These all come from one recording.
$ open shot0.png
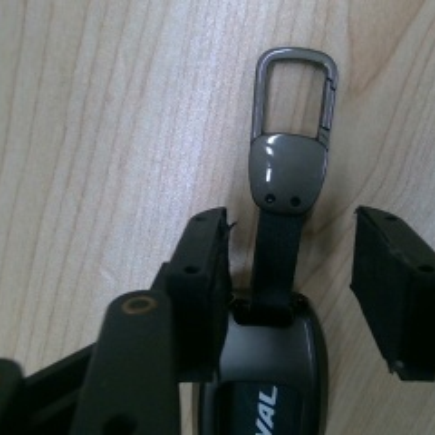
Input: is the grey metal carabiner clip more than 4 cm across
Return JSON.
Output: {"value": false}
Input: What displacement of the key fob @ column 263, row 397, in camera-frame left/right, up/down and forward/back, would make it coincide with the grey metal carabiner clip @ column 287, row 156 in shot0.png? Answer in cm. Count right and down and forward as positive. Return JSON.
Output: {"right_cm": 1, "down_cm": -7, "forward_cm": -2}
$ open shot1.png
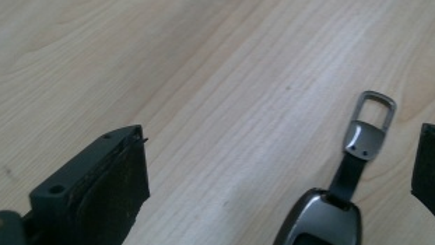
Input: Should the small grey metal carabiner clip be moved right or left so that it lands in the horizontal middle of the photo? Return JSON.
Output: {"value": "left"}
